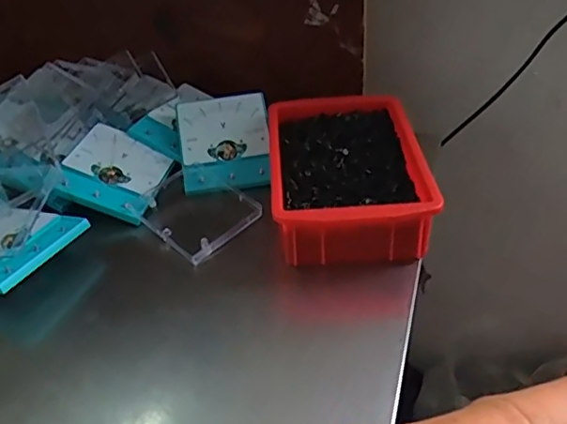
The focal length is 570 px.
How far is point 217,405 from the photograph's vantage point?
38.2cm

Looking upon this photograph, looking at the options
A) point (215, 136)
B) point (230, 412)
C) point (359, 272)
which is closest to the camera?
point (230, 412)

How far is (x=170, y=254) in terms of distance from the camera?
0.505 metres

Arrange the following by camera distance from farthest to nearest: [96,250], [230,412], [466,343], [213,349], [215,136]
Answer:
1. [466,343]
2. [215,136]
3. [96,250]
4. [213,349]
5. [230,412]

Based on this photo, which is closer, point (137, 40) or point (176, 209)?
point (176, 209)

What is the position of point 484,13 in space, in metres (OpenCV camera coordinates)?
(0.313, -0.309, 0.881)

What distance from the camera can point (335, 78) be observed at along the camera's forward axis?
63.2 centimetres

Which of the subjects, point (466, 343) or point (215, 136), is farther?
point (466, 343)

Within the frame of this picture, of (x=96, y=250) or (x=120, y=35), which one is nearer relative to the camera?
(x=96, y=250)

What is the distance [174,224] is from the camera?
0.566 m

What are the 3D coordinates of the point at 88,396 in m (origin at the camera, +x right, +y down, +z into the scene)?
(-0.132, 0.125, 0.385)

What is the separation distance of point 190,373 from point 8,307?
18.1cm

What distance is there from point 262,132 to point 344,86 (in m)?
0.118

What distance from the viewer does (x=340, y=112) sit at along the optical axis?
58.1cm

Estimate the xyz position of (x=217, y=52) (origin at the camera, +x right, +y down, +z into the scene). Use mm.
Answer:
(-78, -189, 667)

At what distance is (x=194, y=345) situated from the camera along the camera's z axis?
0.419 meters

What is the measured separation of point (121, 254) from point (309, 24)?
0.306 m

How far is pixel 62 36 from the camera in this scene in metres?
0.696

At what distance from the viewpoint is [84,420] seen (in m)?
0.372

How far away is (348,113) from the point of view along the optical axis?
58.2cm

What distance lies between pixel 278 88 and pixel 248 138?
11.4 cm

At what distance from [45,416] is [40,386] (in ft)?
0.085

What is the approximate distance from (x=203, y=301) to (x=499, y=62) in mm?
773
